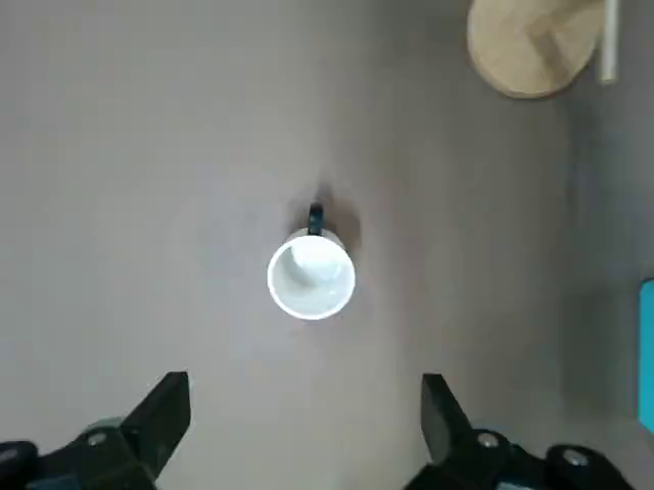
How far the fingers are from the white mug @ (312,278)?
Roughly 14.4 inches.
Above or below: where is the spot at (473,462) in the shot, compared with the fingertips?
Below.
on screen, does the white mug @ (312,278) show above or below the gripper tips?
Above.
